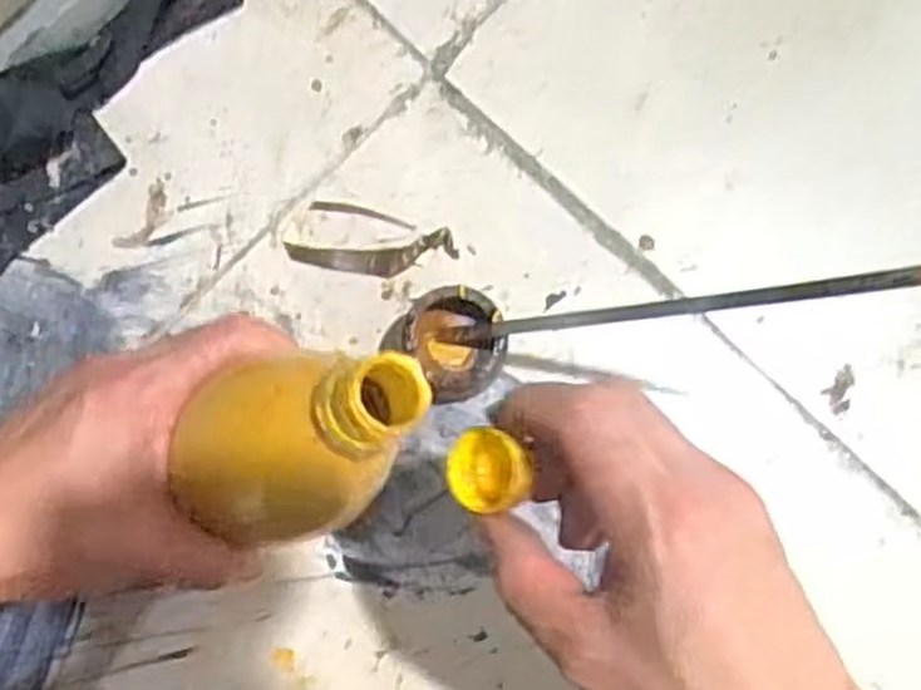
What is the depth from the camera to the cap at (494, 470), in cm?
34.5
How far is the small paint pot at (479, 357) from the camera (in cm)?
52.8
